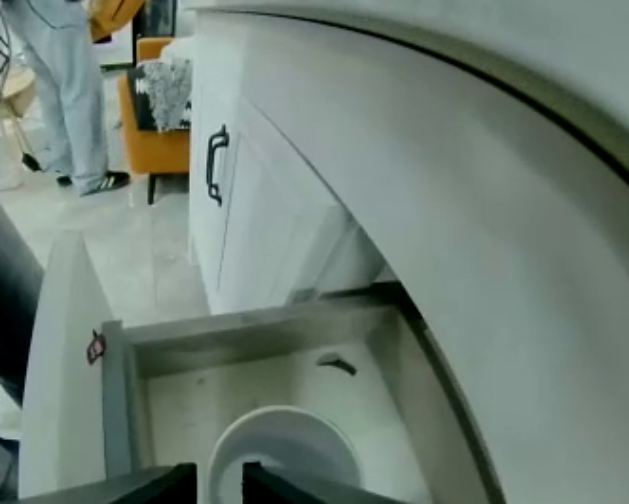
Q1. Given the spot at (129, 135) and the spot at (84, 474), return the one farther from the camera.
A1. the spot at (129, 135)

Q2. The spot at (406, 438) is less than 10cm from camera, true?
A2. no

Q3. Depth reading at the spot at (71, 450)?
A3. 5.4cm

